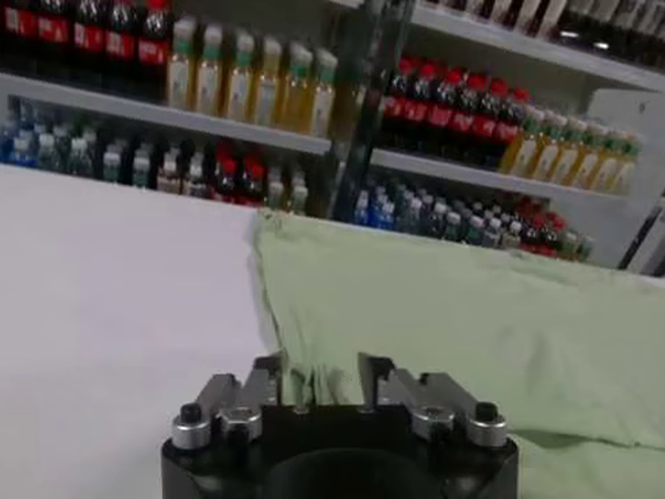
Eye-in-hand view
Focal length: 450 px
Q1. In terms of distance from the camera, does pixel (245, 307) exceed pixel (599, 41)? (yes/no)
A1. No.

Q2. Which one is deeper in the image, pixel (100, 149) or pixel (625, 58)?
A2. Pixel (625, 58).

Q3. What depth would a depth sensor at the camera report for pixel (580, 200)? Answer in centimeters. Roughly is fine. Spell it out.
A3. One hundred forty-three centimetres.

